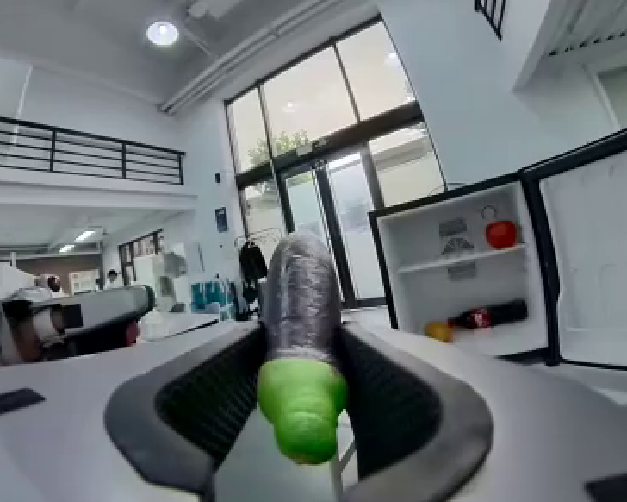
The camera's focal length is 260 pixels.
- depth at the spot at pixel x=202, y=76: 3.88 m
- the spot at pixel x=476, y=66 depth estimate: 2.42 m
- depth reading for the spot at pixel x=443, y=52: 2.57 m
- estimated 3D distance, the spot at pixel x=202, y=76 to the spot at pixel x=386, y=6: 3.48 m
